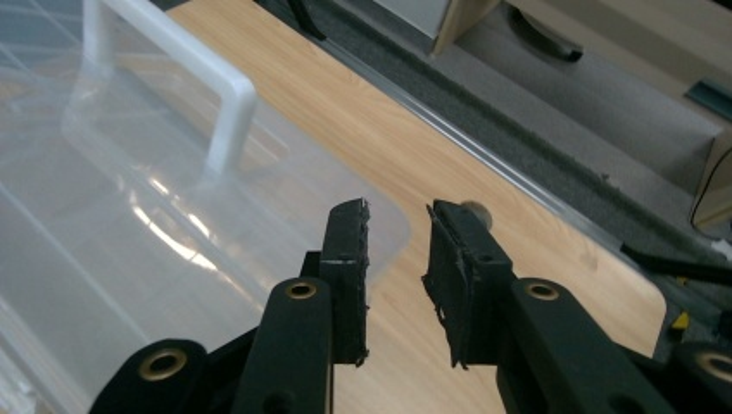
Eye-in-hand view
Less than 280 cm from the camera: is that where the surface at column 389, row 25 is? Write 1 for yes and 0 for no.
1

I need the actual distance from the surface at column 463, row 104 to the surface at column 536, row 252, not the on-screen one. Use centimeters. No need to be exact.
~107 cm

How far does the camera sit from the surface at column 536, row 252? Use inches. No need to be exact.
~18 in

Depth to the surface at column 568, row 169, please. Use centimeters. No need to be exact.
~134 cm

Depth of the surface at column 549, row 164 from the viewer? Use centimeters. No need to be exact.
~134 cm

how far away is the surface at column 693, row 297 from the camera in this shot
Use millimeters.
~1170 mm

